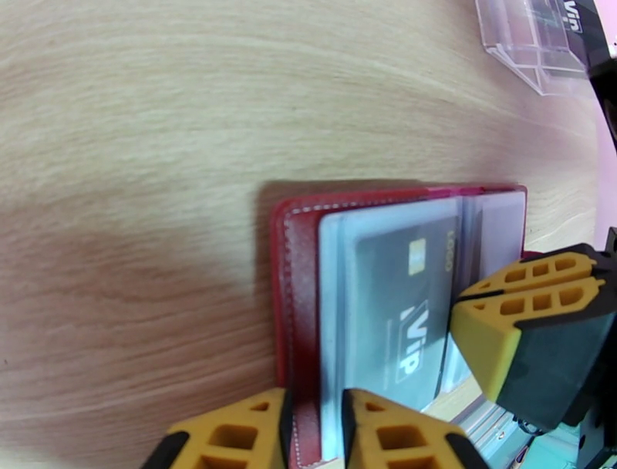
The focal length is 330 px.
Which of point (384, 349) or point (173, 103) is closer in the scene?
point (173, 103)

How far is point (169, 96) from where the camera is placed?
63 mm

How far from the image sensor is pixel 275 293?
8.3 centimetres

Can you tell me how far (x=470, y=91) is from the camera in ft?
0.394

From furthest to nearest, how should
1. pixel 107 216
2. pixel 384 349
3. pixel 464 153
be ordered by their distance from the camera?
pixel 464 153 → pixel 384 349 → pixel 107 216

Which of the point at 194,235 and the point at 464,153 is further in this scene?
the point at 464,153

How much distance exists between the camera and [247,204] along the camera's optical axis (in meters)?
0.079

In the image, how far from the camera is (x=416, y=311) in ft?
0.353

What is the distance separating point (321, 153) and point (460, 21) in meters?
0.106

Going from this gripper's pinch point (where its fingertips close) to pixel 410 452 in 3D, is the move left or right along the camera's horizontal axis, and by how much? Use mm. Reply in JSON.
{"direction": "right", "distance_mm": 20}

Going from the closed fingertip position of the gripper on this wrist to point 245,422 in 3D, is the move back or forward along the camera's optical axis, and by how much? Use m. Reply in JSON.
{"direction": "back", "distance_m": 0.021}

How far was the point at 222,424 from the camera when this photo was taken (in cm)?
6.8

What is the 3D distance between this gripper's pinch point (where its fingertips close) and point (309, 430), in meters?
0.016

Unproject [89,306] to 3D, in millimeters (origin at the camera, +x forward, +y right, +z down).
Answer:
(61, -52, 15)

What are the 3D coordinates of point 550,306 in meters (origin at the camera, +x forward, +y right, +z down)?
(0.086, 0.082, 0.022)

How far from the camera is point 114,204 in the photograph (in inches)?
2.43

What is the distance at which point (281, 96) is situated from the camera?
78 millimetres

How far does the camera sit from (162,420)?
75 millimetres

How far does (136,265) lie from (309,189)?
0.160 feet

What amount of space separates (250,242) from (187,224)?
0.017 metres

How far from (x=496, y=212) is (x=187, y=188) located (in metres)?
0.126

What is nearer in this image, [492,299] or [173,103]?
[173,103]

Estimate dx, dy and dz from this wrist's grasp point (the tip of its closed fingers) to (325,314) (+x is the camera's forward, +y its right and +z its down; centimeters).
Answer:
(-0.3, 0.2, -2.9)

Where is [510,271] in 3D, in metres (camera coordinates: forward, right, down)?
(0.117, 0.084, 0.013)

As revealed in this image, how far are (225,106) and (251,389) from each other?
0.257 feet

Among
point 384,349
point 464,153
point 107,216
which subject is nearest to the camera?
point 107,216

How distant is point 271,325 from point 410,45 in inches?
4.16
